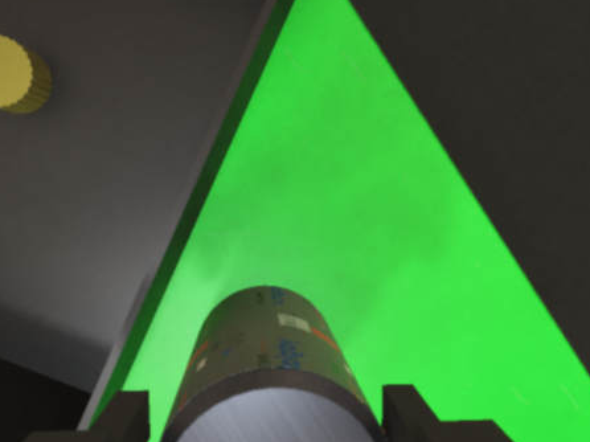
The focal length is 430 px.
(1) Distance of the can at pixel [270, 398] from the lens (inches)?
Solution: The can at pixel [270, 398] sits about 4.8 in away.
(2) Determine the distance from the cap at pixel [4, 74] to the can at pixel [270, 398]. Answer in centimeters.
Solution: About 18.2 cm, straight-line.
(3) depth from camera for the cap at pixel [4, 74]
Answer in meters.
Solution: The camera is 0.187 m from the cap at pixel [4, 74].
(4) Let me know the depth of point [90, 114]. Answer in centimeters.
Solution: Around 21.0 cm.
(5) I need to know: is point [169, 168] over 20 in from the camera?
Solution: No.
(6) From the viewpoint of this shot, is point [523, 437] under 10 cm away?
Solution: No.
